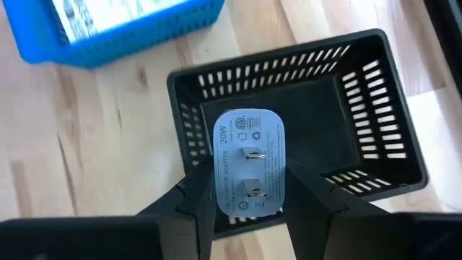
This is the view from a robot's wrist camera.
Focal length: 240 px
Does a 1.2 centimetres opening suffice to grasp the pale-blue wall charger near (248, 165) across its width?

No

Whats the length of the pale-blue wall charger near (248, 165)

~4.3 centimetres

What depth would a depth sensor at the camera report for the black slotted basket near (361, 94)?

~19.2 centimetres

